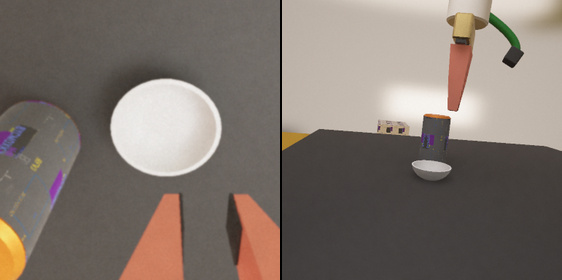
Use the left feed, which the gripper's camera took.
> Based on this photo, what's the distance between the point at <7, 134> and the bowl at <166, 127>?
~0.116 m
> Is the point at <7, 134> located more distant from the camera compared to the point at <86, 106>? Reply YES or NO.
NO
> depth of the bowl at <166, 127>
~0.256 m
